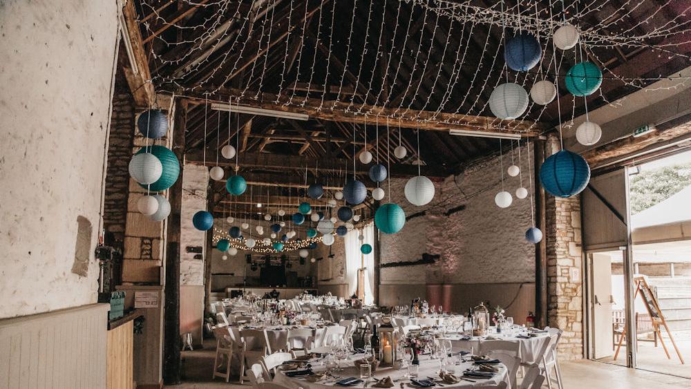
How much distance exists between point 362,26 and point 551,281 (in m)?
6.16

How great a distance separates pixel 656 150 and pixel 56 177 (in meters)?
7.54

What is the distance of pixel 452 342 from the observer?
18.5ft

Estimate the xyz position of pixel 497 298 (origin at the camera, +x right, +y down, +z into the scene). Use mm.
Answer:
(2964, 2025, 9945)

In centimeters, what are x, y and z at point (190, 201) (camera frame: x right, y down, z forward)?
(-357, 16, 1170)

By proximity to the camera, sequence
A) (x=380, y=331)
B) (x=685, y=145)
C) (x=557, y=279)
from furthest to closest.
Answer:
(x=557, y=279), (x=685, y=145), (x=380, y=331)

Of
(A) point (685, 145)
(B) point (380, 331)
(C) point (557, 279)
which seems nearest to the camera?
(B) point (380, 331)

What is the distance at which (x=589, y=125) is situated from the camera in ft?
17.0

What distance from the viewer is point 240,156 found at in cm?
1077

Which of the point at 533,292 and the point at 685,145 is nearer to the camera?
the point at 685,145

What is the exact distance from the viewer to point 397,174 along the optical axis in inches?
479

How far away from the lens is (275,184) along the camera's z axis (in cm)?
1314

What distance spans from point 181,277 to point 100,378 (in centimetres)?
823

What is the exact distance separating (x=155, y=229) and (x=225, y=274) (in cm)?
1737

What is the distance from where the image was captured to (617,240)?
7.99 m

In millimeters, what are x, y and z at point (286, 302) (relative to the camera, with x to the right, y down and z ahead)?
(-1600, 2919, 13781)

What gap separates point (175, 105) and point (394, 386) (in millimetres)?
5781

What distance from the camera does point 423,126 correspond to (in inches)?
338

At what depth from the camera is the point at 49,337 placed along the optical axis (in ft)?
7.82

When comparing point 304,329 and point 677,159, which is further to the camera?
point 677,159

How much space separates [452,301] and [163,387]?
22.4 ft

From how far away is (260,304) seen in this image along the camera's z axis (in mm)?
11555

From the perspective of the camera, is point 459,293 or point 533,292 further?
point 459,293
